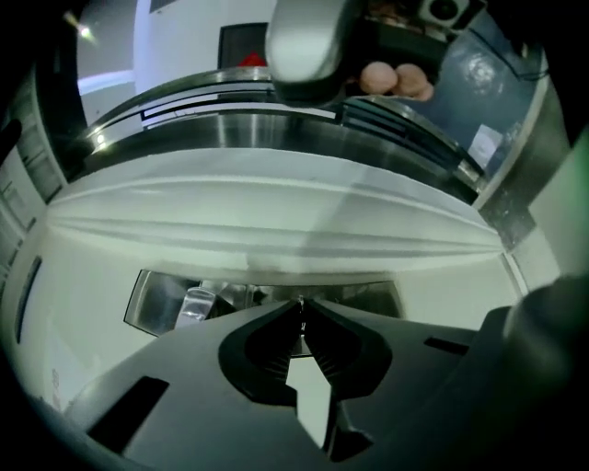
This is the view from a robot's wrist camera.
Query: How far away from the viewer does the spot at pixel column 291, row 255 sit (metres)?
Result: Roughly 0.134 metres.
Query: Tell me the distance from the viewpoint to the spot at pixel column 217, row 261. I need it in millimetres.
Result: Its depth is about 130 millimetres.
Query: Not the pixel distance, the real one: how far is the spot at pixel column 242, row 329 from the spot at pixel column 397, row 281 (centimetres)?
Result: About 18.1 centimetres apart.
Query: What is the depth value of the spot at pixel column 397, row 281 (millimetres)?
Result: The spot at pixel column 397, row 281 sits about 150 millimetres away.
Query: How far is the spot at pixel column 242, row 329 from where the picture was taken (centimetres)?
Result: Looks like 6.1 centimetres.
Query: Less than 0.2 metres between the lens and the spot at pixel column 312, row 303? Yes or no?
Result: Yes
